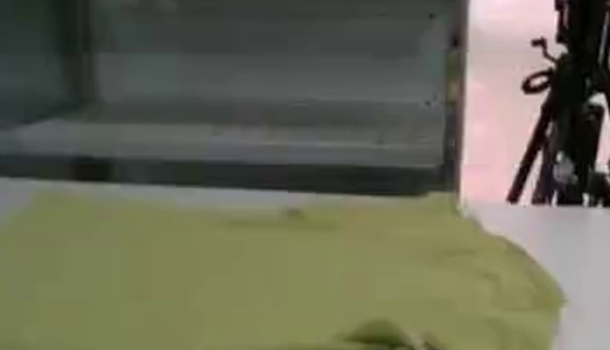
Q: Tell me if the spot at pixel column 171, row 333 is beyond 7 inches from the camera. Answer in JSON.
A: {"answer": true}
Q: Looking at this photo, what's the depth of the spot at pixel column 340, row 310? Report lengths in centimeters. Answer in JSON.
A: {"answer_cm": 39.5}
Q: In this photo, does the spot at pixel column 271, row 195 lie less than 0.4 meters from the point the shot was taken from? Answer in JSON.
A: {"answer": false}
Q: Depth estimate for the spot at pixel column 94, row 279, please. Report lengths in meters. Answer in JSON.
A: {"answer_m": 0.465}
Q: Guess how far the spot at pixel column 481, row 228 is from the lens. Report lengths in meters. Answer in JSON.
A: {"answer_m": 0.513}
